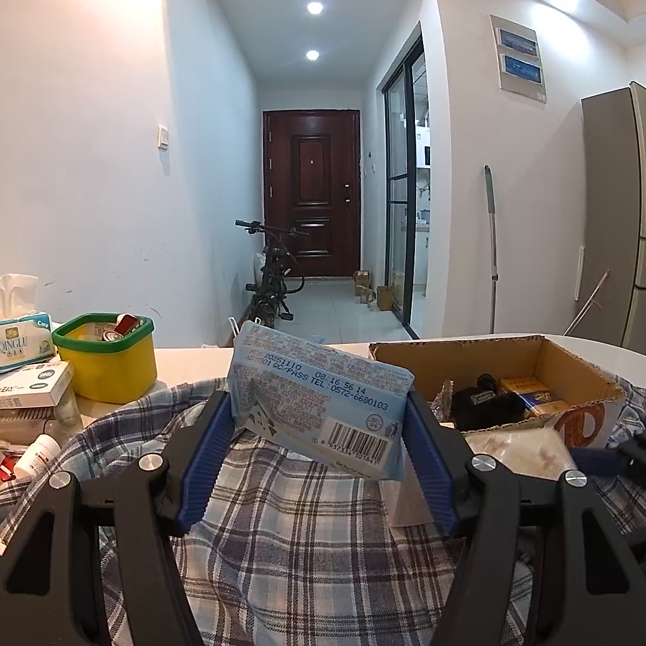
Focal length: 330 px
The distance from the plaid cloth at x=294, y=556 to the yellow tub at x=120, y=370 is 28.6 cm.
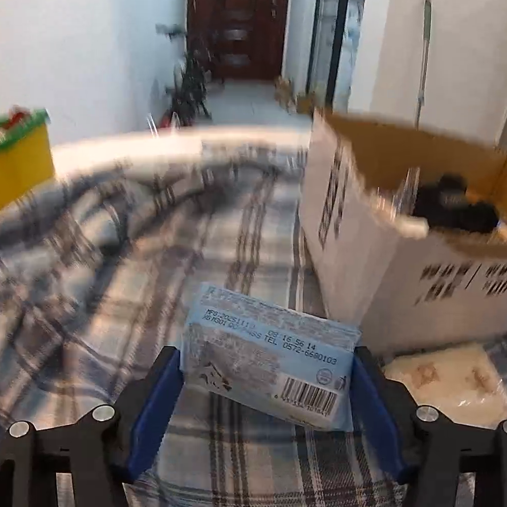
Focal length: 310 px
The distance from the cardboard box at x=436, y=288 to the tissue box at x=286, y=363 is 7.9 cm.
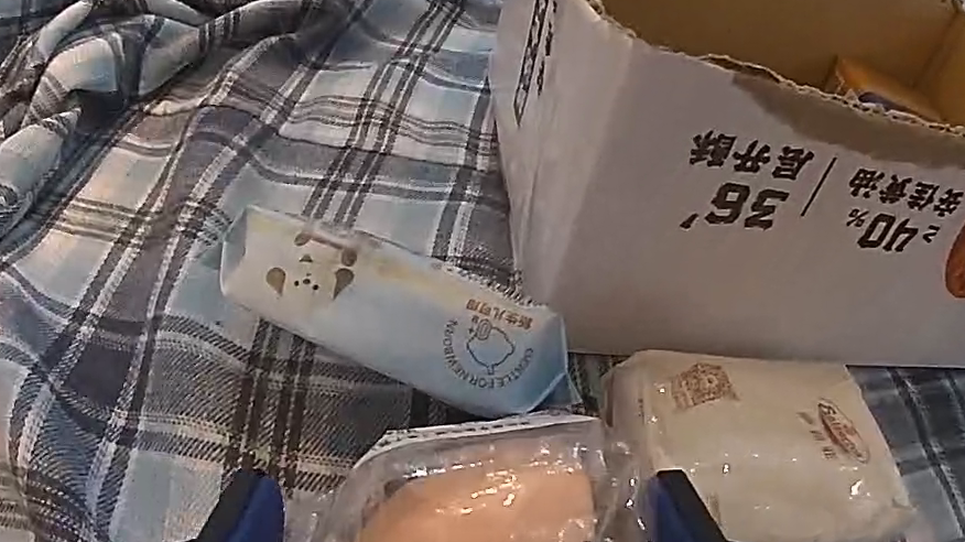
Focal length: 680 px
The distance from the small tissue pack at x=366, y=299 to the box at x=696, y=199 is 7.4 cm.
